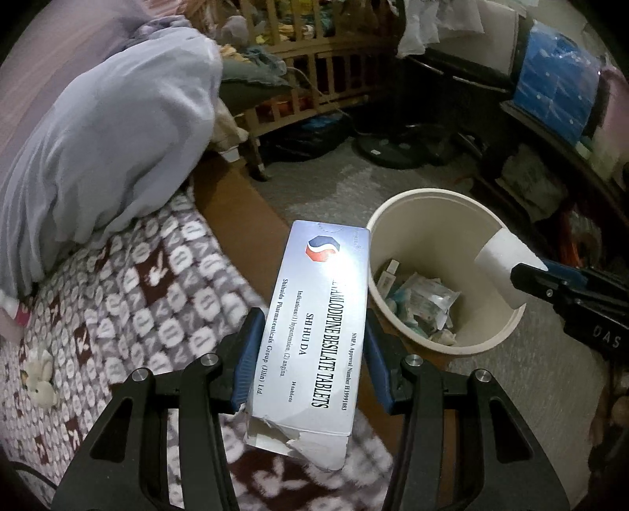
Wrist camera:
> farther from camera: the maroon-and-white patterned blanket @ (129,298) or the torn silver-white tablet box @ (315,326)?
The maroon-and-white patterned blanket is more distant.
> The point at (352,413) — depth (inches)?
Somewhere near 3.2 inches.
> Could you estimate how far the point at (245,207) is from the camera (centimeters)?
Looks like 25.8 centimeters.
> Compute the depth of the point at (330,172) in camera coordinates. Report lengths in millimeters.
Looks like 970 millimeters.
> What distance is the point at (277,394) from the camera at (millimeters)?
Approximately 87 millimeters.
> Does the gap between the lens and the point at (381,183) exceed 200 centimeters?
Nope.
